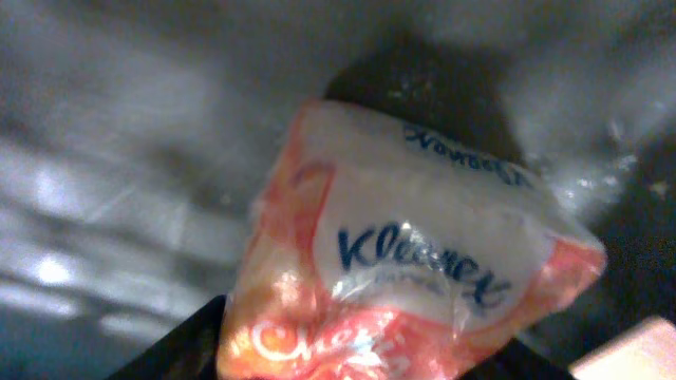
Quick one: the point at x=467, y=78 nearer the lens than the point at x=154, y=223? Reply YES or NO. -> YES
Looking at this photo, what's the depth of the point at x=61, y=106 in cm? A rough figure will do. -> around 7 centimeters
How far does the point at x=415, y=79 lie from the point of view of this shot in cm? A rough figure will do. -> around 6 centimeters
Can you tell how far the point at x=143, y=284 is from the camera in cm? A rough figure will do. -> around 10 centimeters
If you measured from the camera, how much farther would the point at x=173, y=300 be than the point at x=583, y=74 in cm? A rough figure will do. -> around 4 centimeters
